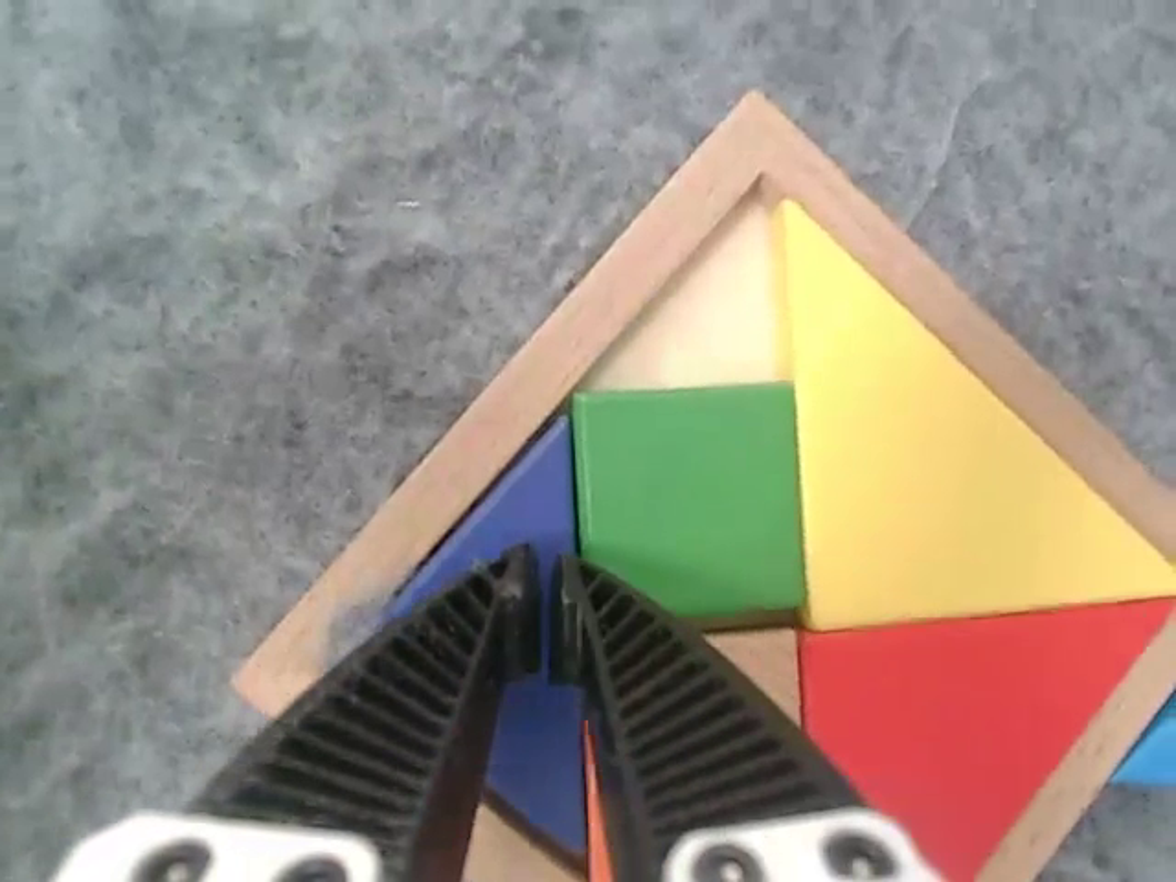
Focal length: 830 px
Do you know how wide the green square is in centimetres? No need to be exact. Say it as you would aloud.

four centimetres

